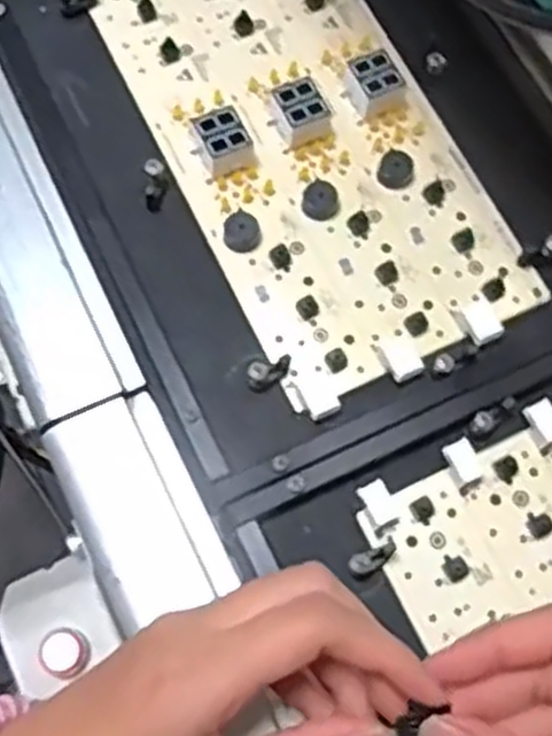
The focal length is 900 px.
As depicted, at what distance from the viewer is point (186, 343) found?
39.5 cm

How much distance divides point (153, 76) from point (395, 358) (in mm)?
187

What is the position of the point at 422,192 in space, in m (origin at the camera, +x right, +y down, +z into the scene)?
(0.070, -0.084, 0.430)

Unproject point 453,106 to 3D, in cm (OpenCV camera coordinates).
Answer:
(8.8, -13.0, 44.9)

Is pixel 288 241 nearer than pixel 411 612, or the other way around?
pixel 411 612

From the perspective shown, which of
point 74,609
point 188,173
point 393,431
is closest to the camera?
point 74,609

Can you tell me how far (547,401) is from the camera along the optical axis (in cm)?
38.8

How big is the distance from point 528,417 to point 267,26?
236 mm

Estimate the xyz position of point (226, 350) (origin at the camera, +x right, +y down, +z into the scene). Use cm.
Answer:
(-2.2, -0.8, 39.7)

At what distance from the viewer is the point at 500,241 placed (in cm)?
42.3

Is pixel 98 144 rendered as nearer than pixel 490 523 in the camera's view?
No

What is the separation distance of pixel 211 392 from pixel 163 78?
167 millimetres

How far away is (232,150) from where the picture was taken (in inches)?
16.32

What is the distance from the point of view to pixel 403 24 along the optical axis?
0.458 m

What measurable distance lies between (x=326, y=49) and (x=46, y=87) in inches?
5.52

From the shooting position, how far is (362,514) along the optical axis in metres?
0.374

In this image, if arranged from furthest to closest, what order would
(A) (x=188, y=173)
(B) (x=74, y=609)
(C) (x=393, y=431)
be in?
(A) (x=188, y=173), (C) (x=393, y=431), (B) (x=74, y=609)

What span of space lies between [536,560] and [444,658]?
0.348 feet

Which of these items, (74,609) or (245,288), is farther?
(245,288)

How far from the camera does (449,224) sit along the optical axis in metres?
0.426

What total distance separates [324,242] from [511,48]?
5.60 inches

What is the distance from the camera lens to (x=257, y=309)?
0.407 meters

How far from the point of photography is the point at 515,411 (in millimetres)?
393
